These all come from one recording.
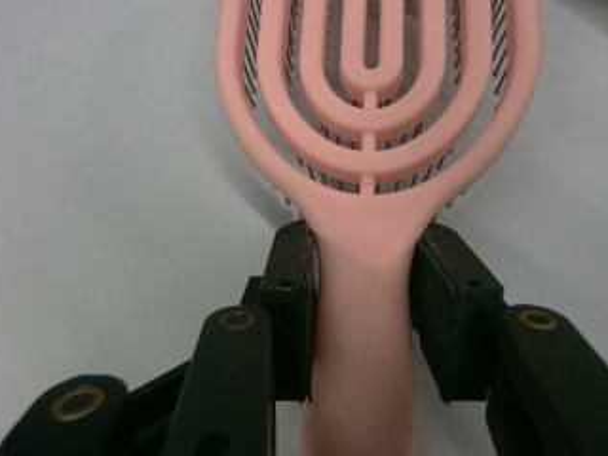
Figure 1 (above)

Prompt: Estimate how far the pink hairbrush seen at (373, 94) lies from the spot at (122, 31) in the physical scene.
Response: 10.1 centimeters

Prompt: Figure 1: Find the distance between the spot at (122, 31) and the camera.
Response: 14.2 centimeters

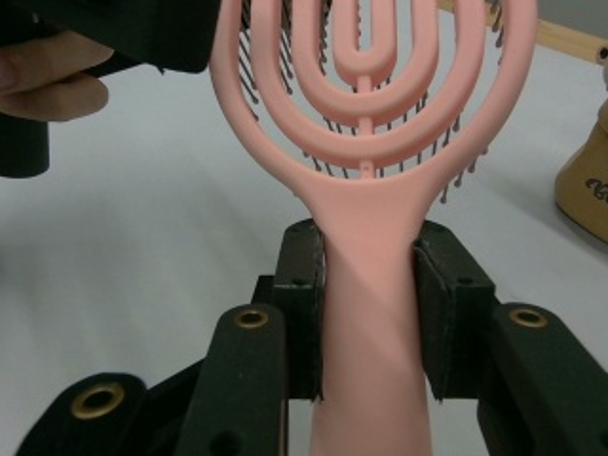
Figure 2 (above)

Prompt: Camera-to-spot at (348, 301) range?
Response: 9.0 centimeters

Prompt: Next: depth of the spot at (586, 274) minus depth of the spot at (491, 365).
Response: 13.9 centimeters

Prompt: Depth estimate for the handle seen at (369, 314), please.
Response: 8.9 centimeters

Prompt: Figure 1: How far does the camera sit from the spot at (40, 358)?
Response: 11.3 centimeters

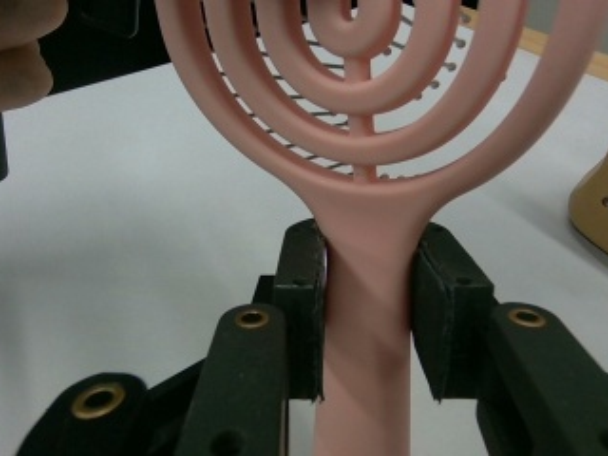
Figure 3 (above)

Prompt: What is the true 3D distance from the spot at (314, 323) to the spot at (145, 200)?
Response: 25.6 centimeters

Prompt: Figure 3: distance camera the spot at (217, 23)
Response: 7.7 centimeters

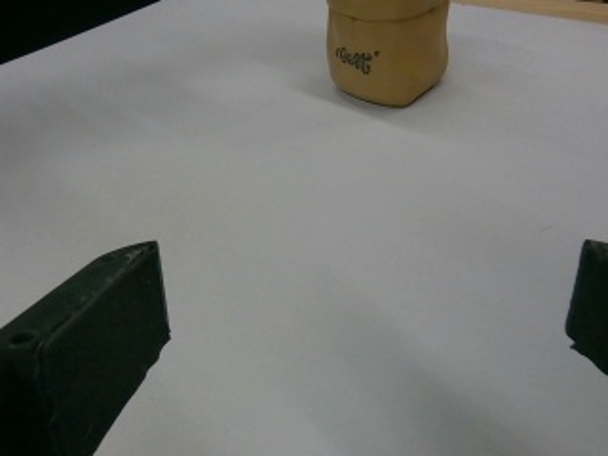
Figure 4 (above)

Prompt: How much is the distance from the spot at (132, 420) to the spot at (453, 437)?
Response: 11.7 centimeters

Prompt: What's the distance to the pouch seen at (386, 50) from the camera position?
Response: 25.2 centimeters

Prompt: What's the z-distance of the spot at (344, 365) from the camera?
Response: 15.7 centimeters

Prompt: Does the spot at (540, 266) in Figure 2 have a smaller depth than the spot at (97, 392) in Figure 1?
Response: nope

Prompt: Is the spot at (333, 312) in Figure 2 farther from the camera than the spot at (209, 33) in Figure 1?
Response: nope

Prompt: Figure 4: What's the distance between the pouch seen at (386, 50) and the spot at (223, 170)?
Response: 12.6 centimeters

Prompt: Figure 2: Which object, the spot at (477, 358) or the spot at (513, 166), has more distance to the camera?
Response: the spot at (513, 166)

